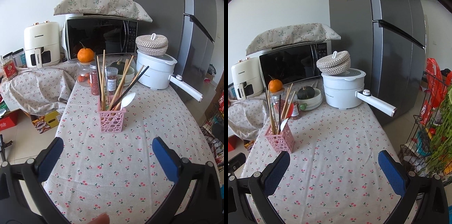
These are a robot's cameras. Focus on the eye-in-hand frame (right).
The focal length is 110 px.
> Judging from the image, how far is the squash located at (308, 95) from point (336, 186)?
449 millimetres
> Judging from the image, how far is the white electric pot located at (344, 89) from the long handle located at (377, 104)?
166 millimetres
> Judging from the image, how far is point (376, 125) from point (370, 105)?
247 millimetres
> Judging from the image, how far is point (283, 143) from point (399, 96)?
883 millimetres
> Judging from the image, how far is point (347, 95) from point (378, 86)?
227 millimetres
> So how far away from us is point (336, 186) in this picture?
244 millimetres
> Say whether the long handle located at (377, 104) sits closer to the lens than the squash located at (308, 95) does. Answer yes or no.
Yes
